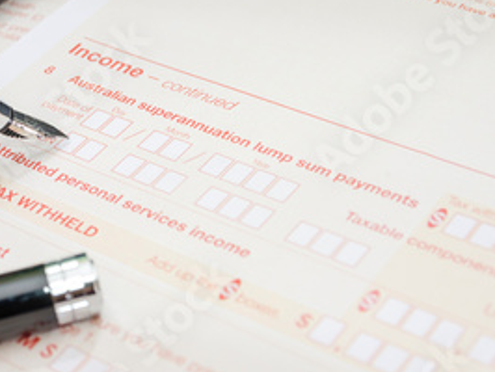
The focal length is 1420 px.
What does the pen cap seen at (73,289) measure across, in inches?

0.5 inches or so.

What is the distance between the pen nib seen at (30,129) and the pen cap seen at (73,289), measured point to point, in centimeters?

Somewhere around 5.9 centimeters.

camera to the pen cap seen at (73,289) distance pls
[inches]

About 11.6 inches.

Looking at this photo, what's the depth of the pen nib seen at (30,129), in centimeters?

34.2 centimeters from the camera.

